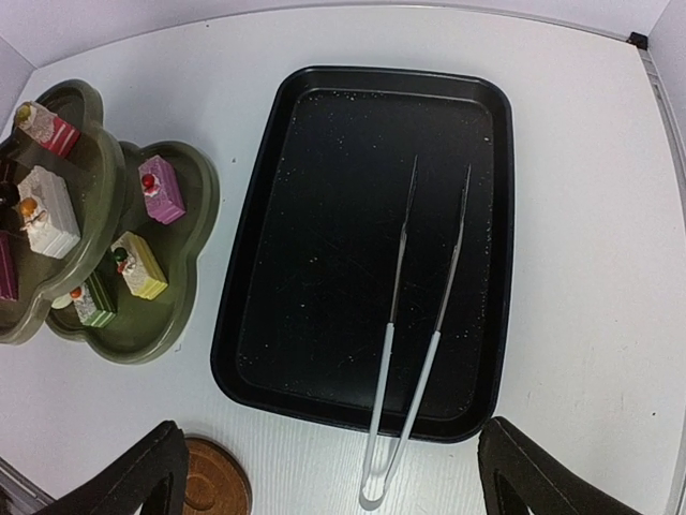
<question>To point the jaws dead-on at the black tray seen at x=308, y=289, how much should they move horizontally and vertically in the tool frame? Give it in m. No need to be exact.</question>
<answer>It's 0.02 meters to the left and 0.08 meters down.</answer>
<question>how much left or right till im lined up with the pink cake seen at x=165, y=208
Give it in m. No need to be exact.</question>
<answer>I'd say 0.17 meters to the left.</answer>
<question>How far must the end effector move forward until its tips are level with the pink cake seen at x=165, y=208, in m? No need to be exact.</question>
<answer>0.27 meters from the fingertips.</answer>
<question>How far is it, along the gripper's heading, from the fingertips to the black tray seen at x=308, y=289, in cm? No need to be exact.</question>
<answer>About 22 centimeters.</answer>
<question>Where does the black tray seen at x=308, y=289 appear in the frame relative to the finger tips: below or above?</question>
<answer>The black tray seen at x=308, y=289 appears above the finger tips in the frame.</answer>
